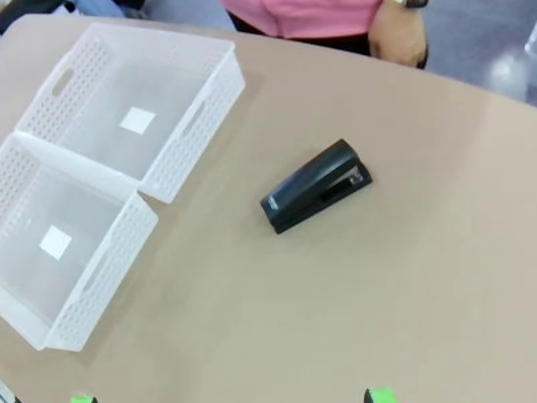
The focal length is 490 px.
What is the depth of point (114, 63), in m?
0.736
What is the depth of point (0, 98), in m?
0.856
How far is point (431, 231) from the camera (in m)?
0.462
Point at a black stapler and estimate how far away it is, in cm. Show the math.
Position in the image: (333, 175)
Edges: (266, 214), (358, 159)
Span in pixels = sqrt((358 - 266)**2 + (214 - 159)**2) = 107 px
Real span ~ 11.0 cm
Depth = focal length * real span / span in pixels = 490 * 11.0 / 107 = 50.4 cm
